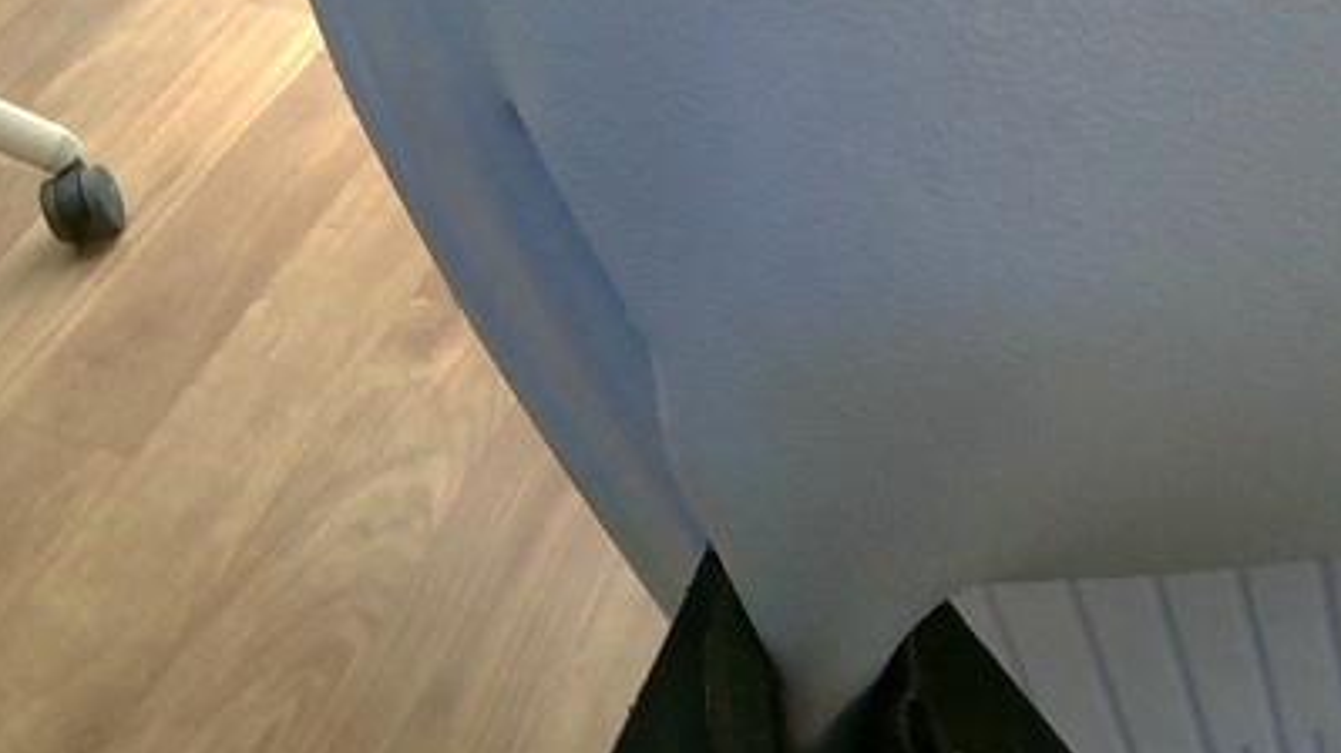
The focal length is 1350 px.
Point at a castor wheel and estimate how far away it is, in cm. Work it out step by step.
Position in the image: (85, 206)
Opposite edges: (64, 168), (100, 240)
Apparent size = sqrt((100 - 64)**2 + (240 - 168)**2) = 80 px
True size ~ 5.5 cm
Depth = focal length * true size / apparent size = 1350 * 5.5 / 80 = 92.8 cm
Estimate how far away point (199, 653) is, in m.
0.72
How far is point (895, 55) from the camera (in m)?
0.08
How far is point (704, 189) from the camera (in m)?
0.08
